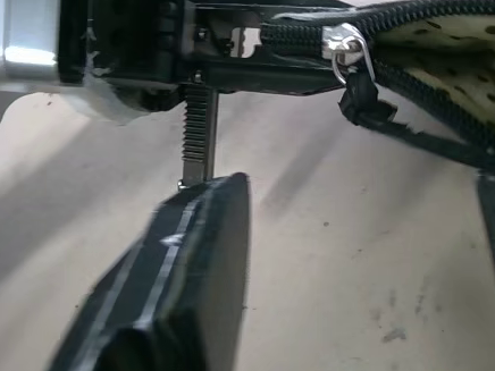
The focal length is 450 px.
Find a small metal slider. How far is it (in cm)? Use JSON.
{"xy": [343, 42], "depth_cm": 10.5}
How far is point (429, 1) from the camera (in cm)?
10.1
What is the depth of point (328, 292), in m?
0.165
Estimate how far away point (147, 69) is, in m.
0.121
